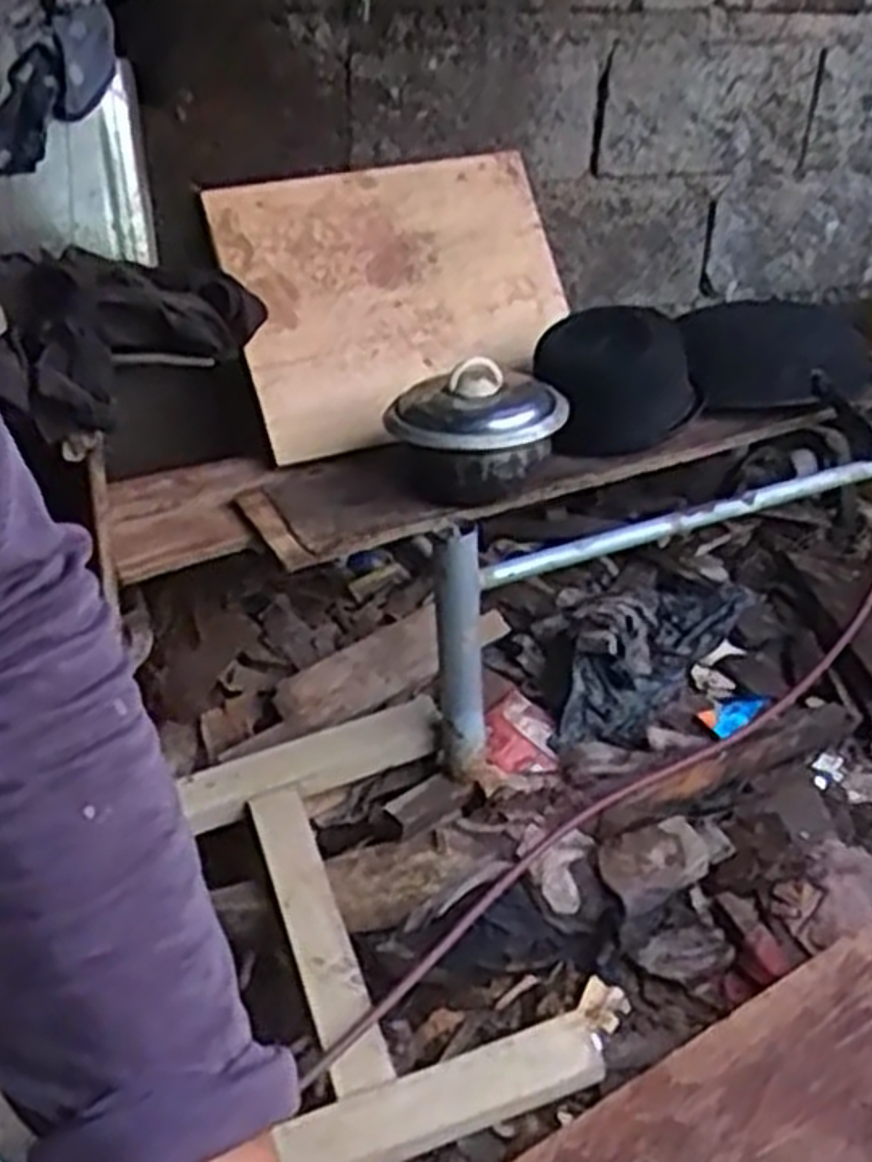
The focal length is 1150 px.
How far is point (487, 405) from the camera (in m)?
1.36
